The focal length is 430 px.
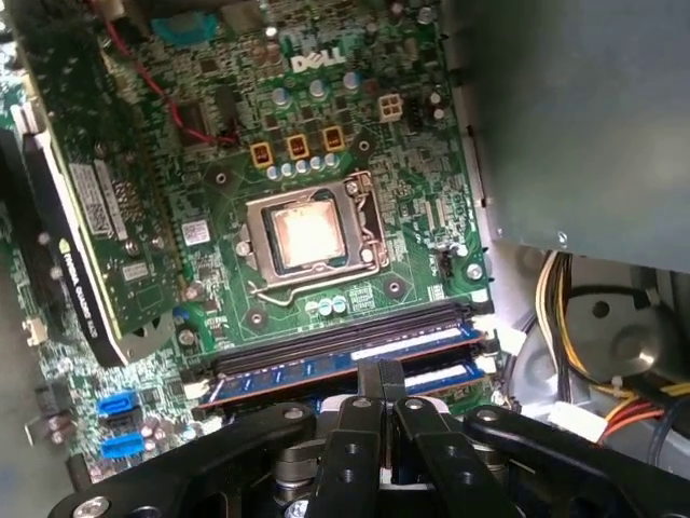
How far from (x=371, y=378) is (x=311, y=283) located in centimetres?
8.2

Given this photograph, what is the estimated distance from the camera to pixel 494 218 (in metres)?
0.224

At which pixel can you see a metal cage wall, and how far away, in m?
[571,120], 0.137 m

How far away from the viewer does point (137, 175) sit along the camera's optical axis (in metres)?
0.195

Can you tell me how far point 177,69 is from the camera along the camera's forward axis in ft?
0.694

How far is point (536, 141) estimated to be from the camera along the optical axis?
16.3 centimetres

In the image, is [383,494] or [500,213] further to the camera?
[500,213]

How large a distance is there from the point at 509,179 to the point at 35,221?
23.2cm

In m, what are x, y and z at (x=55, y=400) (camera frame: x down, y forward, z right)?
(0.071, 0.219, -0.151)

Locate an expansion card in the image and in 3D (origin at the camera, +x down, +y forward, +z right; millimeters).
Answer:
(74, 247), at (-6, 151, -97)

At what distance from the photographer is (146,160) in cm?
20.9

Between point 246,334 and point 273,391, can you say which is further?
point 246,334

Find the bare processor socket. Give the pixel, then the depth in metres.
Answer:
(307,236), 0.218 metres

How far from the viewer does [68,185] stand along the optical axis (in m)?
0.146

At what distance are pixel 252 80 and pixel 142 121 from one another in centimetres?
5.9

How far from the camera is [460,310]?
220 mm

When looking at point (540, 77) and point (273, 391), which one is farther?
point (273, 391)

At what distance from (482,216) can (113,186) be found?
7.09 inches

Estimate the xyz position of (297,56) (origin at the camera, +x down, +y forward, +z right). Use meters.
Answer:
(-0.104, 0.212, -0.024)

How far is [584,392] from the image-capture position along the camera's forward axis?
242mm

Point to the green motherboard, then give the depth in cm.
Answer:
[216, 162], 21.7 cm
